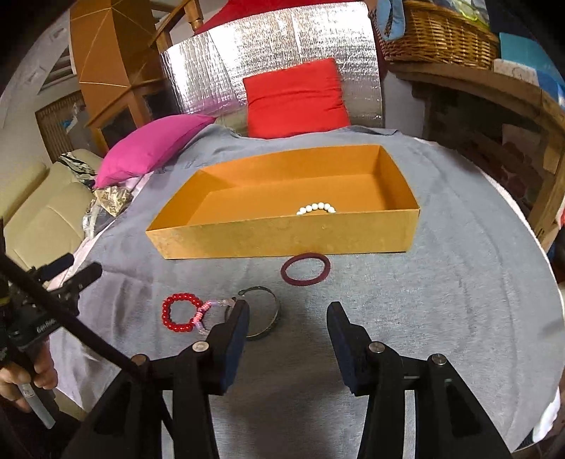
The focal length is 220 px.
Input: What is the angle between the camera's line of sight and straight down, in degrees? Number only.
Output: 51
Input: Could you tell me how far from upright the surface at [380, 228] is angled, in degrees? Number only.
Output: 0
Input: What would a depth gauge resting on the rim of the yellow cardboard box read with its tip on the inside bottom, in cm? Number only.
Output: 6.0
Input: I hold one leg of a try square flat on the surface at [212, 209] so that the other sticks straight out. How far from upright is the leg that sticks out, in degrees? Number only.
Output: 1
